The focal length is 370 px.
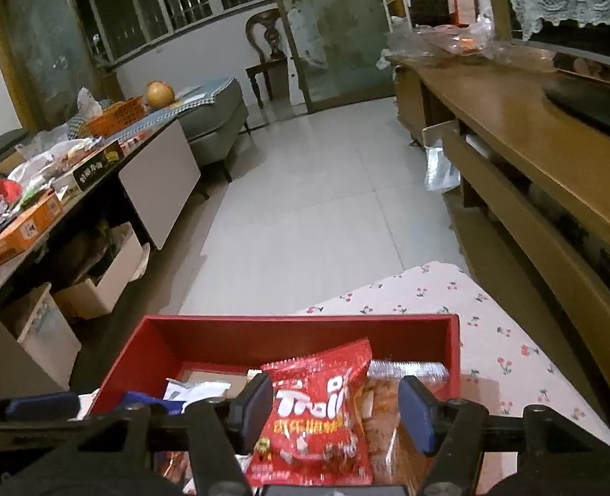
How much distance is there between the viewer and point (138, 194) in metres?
0.992

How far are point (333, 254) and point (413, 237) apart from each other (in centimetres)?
21.8

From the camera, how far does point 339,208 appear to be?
1174mm

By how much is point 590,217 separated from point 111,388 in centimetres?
42.2

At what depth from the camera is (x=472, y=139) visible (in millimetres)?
562

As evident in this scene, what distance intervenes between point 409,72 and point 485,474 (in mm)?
1149

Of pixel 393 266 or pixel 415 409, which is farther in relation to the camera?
pixel 393 266

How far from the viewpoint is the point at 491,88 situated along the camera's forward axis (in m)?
0.556

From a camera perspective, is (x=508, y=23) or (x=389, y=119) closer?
(x=508, y=23)

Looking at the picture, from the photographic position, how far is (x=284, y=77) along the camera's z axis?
312.5cm

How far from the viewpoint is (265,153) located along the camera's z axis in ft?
6.223

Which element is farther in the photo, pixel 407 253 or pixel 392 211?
pixel 392 211

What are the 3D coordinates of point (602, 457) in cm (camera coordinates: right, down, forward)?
(6.0, 4.0, 4.6)

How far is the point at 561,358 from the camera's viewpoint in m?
0.391

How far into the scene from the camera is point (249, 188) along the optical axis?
5.070ft

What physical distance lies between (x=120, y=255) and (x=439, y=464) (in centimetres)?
94.6

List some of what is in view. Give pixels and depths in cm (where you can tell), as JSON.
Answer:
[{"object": "cluttered low table", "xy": [28, 260], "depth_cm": 53.8}, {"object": "red box", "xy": [302, 323], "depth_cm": 27.4}, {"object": "cherry-print cloth", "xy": [504, 350], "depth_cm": 27.5}, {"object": "red gummy packet", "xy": [316, 419], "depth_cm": 18.9}, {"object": "wooden TV cabinet", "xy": [577, 152], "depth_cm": 29.7}, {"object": "clear packet", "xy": [405, 368]}]

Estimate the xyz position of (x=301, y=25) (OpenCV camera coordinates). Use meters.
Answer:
(-0.055, -1.599, 2.289)
